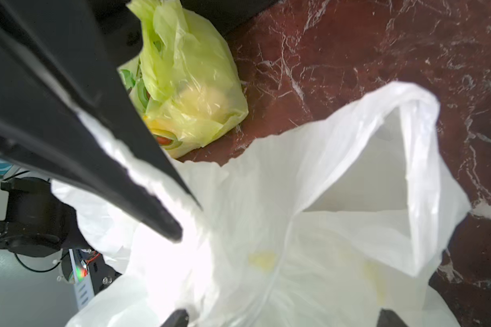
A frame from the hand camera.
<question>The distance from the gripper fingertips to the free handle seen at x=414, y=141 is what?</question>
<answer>73 millimeters</answer>
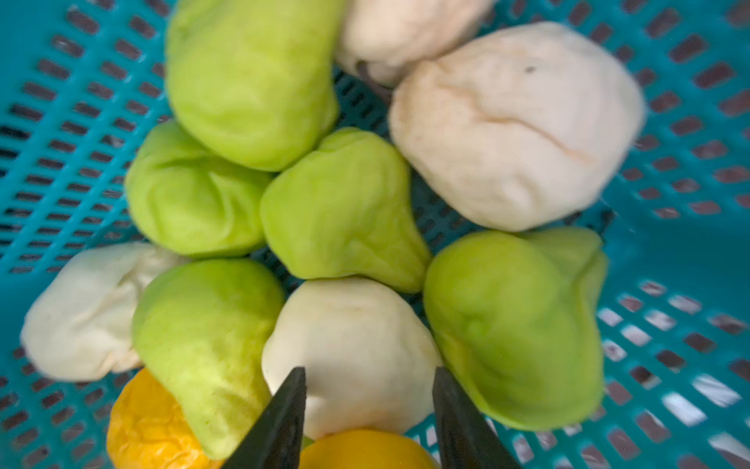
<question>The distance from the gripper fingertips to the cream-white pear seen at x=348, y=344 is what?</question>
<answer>16 millimeters</answer>
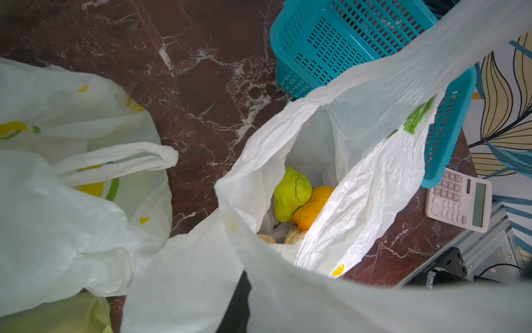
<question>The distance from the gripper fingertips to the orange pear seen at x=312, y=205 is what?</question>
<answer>214 millimeters</answer>
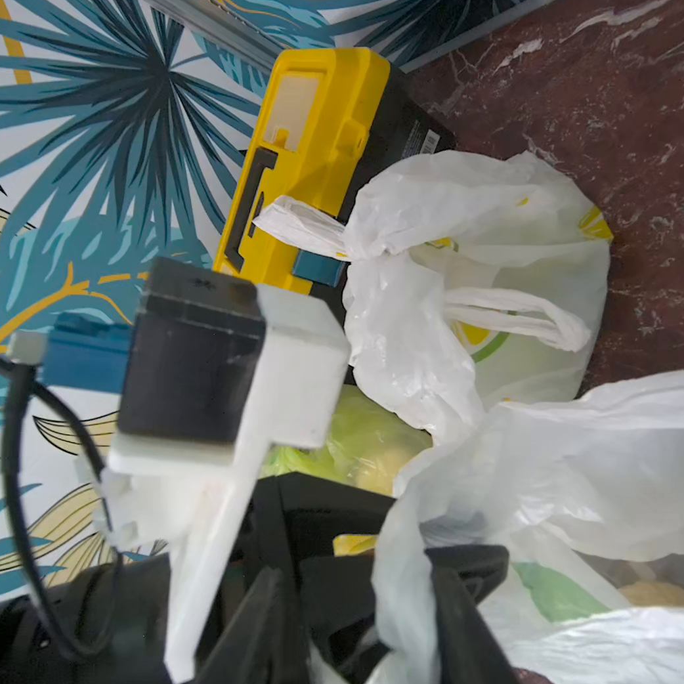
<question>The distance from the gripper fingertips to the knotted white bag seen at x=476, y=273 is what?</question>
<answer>270 millimeters</answer>
